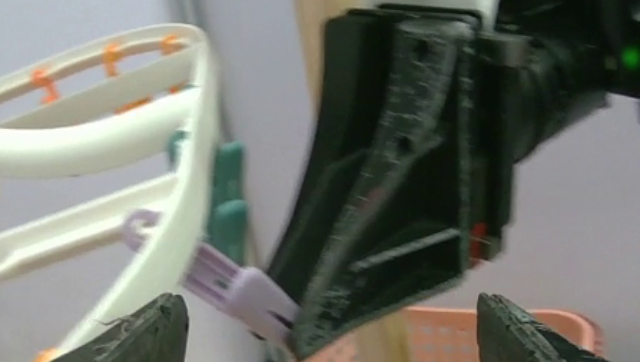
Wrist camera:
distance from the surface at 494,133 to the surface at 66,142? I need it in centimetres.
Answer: 17.9 cm
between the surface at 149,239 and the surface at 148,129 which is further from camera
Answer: The surface at 148,129
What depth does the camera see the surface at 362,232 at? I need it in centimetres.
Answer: 21.8 cm
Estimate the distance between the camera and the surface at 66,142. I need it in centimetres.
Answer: 27.1 cm
